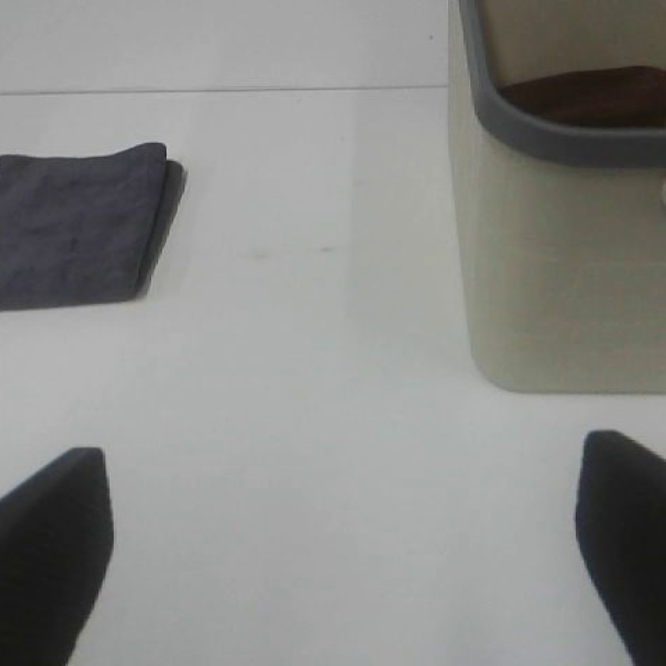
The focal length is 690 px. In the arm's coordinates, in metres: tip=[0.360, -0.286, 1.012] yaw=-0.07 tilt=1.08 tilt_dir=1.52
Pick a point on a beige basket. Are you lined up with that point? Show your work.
Beige basket: at (586, 265)
Spot straight below the gripper: below the picture
Error right in the picture: about 0.123 m
Error up in the picture: about 0.184 m
Picture right, in the arm's axes = (cos(yaw), sin(yaw)) = (cos(-0.07), sin(-0.07)) = (0.998, -0.070)
Picture up, in the arm's axes = (-sin(yaw), cos(yaw)) = (0.070, 0.998)
Move = error right * picture right + error up * picture up = 0.123 * (0.998, -0.070) + 0.184 * (0.070, 0.998) = (0.136, 0.175) m
Goal = tip + move = (0.360, -0.286) + (0.136, 0.175) = (0.496, -0.111) m
Length of the move = sqrt(0.136^2 + 0.175^2) = 0.222 m
Lined up (within 0.02 m)? 0.222 >= 0.02, so no
